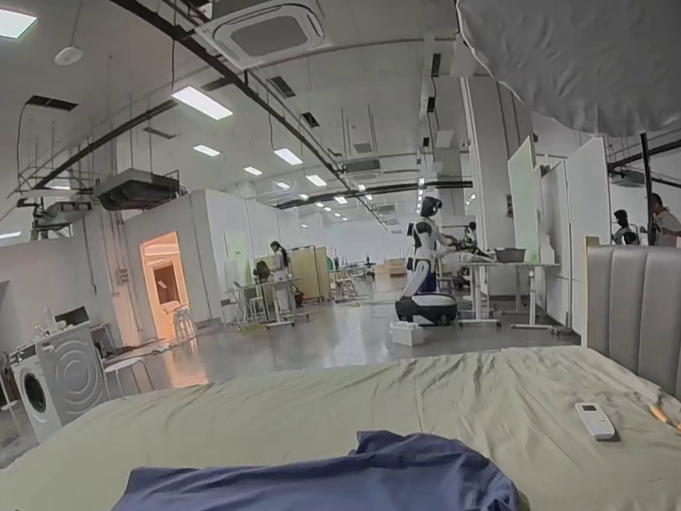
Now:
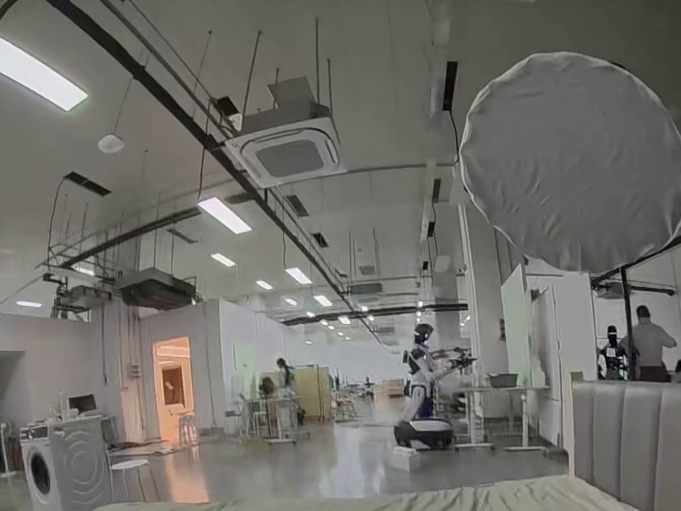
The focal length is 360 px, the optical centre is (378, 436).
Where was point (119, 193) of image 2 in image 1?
[86, 105]
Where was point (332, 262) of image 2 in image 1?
[325, 141]
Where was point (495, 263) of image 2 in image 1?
[502, 139]
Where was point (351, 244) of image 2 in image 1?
[344, 122]
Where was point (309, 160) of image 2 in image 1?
[291, 36]
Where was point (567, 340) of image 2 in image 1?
[578, 222]
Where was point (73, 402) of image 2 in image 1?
[62, 317]
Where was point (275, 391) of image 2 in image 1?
[270, 274]
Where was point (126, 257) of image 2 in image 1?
[101, 163]
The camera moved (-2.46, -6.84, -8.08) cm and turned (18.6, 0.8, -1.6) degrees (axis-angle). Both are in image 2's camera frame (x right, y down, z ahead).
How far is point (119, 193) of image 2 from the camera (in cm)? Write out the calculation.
Same point in image 1: (86, 105)
Lens distortion: too large to triangulate
Depth by eye ≈ 465.9 cm
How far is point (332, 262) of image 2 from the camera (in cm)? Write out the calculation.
Same point in image 1: (325, 141)
Lens distortion: too large to triangulate
Depth by eye ≈ 790.8 cm
